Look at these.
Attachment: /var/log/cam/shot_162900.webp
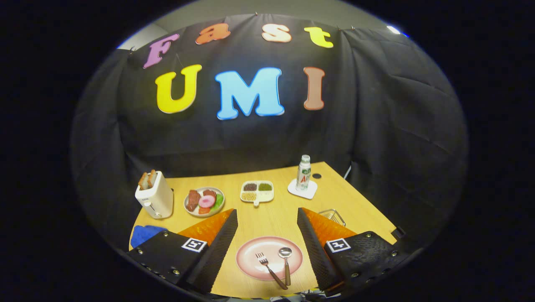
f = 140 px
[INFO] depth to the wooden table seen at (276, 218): 48.4 cm.
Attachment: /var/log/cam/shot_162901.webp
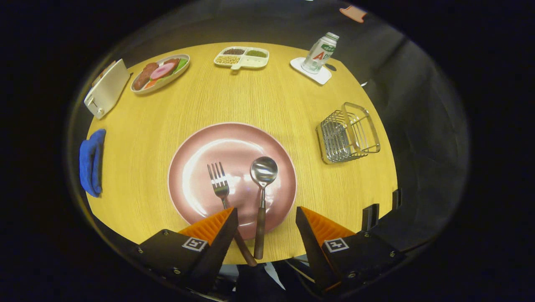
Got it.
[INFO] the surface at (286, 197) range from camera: 20.7 cm.
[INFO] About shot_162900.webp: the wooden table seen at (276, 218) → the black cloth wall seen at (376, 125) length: 84.1 cm.
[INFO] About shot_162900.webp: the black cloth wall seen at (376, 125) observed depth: 66.3 cm.
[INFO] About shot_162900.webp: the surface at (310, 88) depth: 67.6 cm.
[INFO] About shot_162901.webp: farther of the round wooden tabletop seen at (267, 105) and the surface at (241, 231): The round wooden tabletop seen at (267, 105).
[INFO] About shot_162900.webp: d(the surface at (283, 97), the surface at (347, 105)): 44.7 cm.
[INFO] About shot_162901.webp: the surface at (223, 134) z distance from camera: 21.4 cm.
